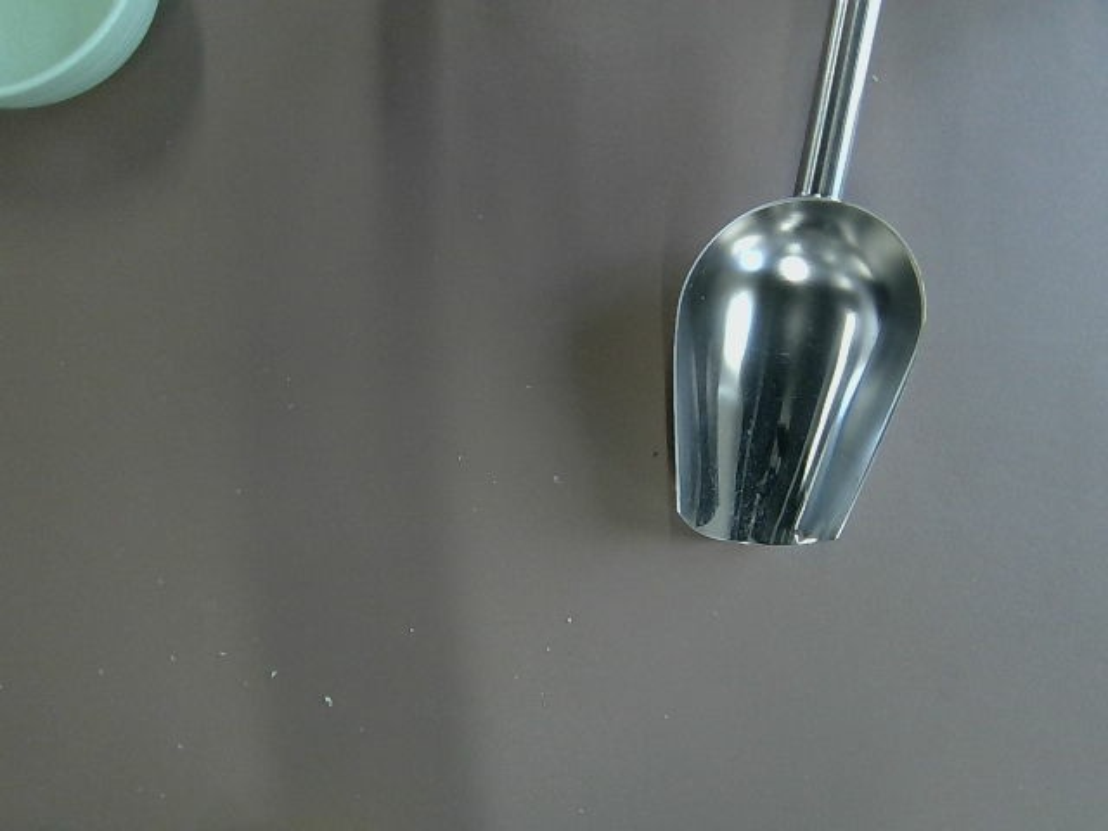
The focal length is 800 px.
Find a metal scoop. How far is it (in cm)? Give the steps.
Pixel: (802, 298)
Edge pixels: (716, 239), (923, 317)
Apparent size = √((923 − 716)² + (317 − 239)²) = 221 px
True size ≈ 8.7 cm
Depth = focal length × true size ÷ apparent size = 800 × 8.7 ÷ 221 = 31.5 cm
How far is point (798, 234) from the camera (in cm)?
31.4
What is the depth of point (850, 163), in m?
0.352
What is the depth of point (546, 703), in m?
0.358
